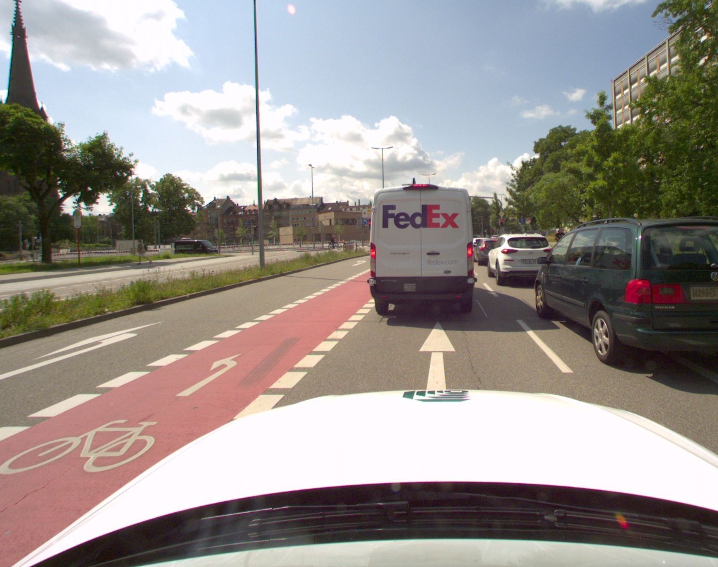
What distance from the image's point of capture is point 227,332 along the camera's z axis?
7338mm

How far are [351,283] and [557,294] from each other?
864cm

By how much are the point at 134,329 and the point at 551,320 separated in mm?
7403

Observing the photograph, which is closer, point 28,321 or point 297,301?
point 28,321

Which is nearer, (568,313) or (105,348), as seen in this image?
(568,313)

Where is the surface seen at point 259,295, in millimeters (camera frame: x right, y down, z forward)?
(-2632, 272, 11985)

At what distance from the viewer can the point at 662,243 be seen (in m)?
5.47

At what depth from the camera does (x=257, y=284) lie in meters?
14.8

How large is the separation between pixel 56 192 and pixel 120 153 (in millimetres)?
4925

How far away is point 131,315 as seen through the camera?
944 centimetres

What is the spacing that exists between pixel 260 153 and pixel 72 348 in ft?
43.1

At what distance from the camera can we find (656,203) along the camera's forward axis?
2027 centimetres

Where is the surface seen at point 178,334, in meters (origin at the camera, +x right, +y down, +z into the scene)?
(-2.85, 0.78, 7.39)

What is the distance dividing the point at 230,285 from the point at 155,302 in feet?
11.6

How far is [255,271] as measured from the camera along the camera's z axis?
17.5m

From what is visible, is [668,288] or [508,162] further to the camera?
[508,162]

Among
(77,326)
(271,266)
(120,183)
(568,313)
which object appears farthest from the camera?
(120,183)

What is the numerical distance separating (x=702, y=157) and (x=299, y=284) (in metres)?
20.5

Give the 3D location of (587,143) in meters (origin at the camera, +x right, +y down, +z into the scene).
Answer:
(7.05, -4.24, 11.05)

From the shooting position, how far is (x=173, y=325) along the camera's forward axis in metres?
8.18

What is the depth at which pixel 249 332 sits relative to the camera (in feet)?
23.3

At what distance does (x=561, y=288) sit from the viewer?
19.5ft

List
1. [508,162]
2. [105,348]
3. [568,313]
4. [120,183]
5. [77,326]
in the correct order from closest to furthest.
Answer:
[568,313], [105,348], [77,326], [508,162], [120,183]
